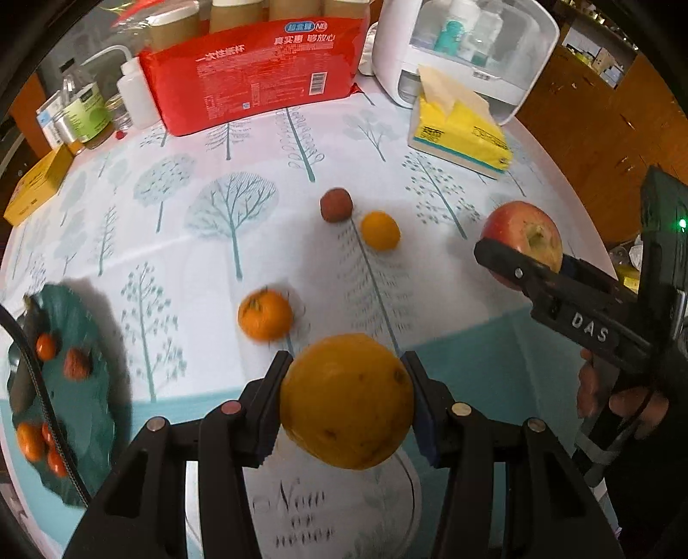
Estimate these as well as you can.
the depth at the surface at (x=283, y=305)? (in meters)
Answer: 0.178 m
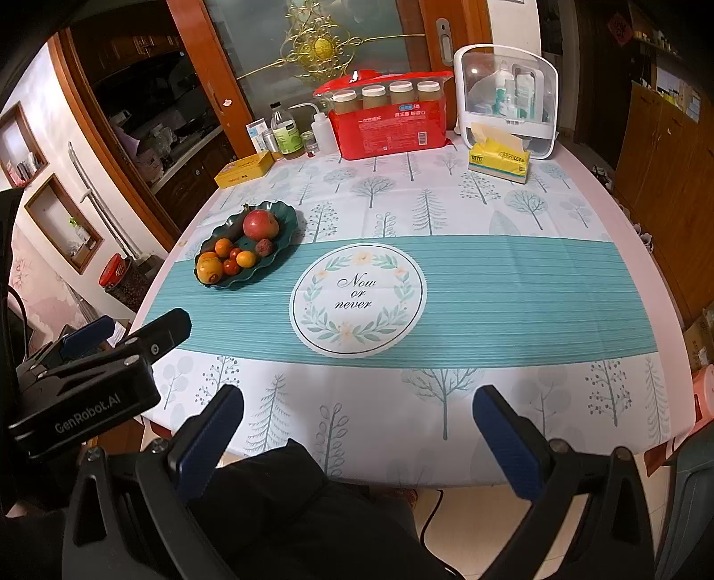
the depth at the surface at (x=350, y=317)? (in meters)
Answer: 0.375 m
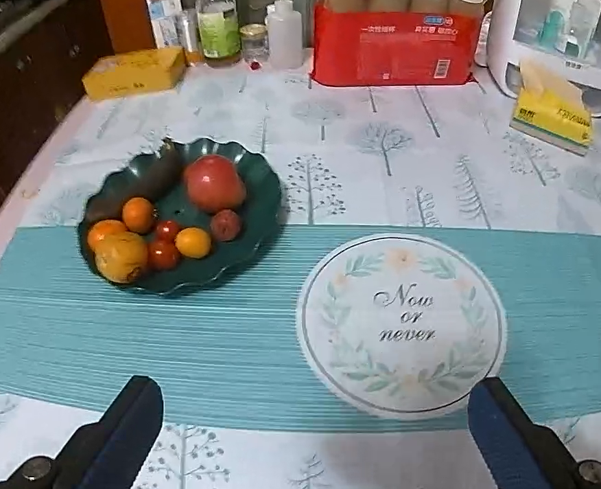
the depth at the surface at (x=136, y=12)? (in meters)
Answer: 0.746 m
